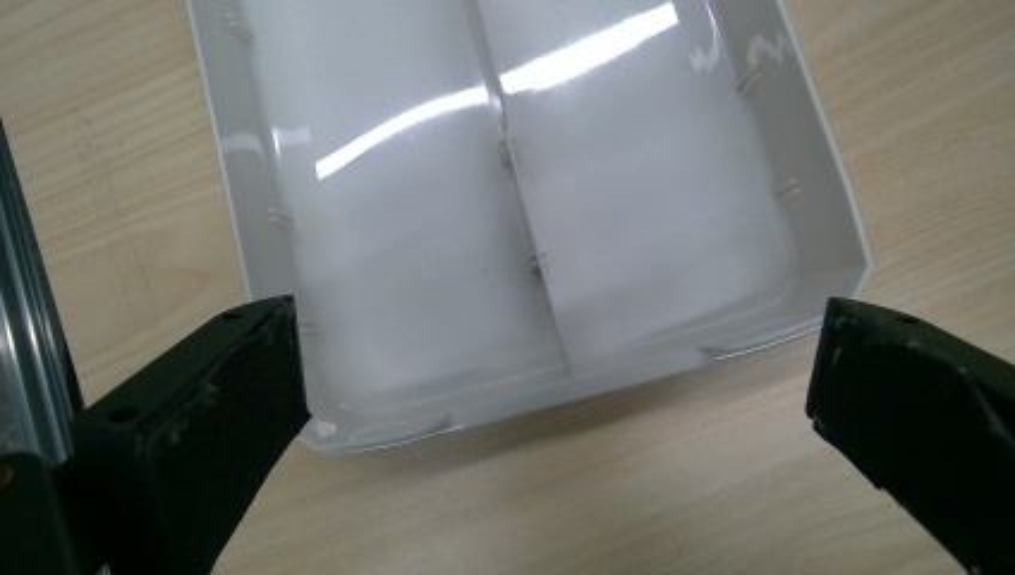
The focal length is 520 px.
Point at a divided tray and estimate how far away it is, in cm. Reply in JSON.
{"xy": [396, 216], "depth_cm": 17.9}
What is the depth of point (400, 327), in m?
0.176
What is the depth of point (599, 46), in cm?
17.8
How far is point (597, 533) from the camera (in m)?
0.164
